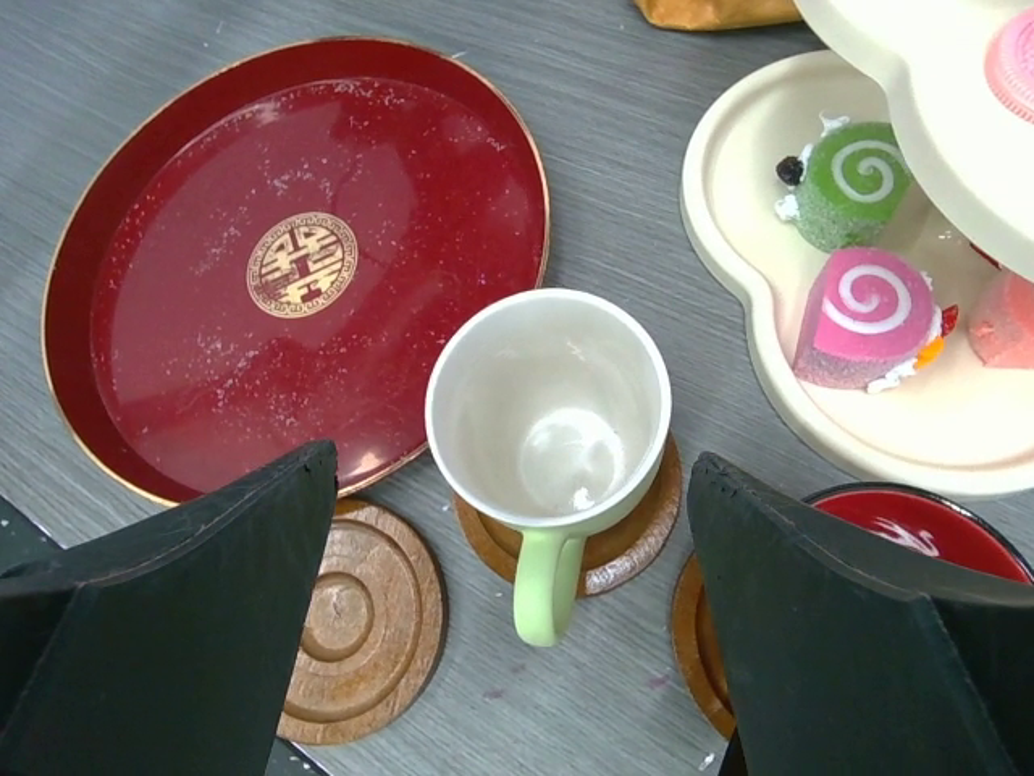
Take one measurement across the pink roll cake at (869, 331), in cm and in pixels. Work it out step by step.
Real size: about 6.2 cm
Endpoints: (857, 388), (887, 253)
Apparent size = sqrt((887 - 857)^2 + (388 - 253)^2) = 138 px
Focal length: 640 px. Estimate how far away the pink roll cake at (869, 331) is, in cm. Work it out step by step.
Depth = focal length * real size / apparent size = 640 * 6.2 / 138 = 28.8 cm
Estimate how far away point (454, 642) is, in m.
0.293
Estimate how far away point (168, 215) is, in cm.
40.4
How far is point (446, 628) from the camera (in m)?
0.292
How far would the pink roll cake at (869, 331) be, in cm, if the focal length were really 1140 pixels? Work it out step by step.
Depth = focal length * real size / apparent size = 1140 * 6.2 / 138 = 51.2 cm
